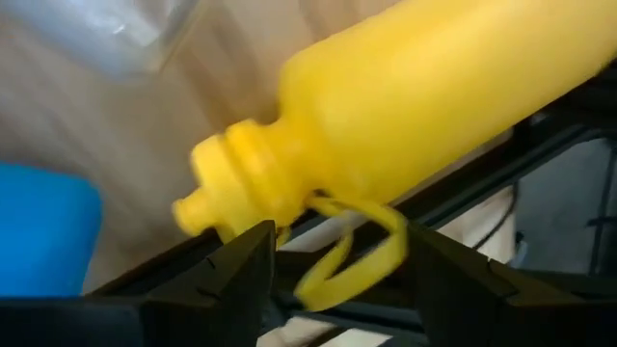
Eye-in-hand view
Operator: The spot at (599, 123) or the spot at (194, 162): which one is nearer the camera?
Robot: the spot at (194, 162)
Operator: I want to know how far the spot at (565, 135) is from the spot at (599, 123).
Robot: 8 centimetres
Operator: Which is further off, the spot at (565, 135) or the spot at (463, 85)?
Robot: the spot at (565, 135)
